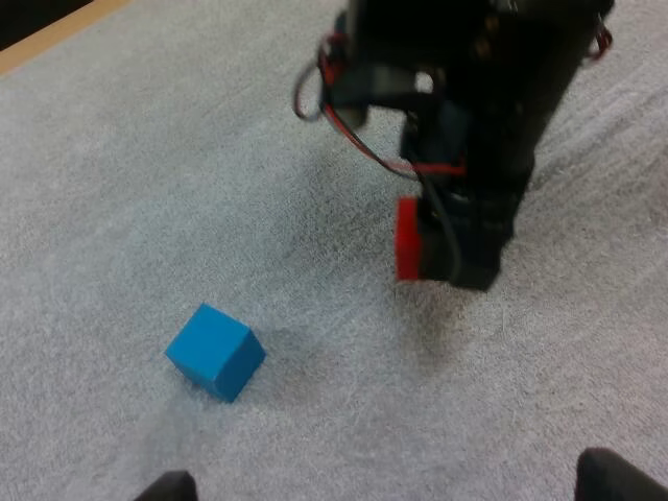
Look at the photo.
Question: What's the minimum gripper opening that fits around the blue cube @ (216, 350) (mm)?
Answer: 39 mm

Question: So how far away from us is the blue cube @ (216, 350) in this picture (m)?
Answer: 0.289 m

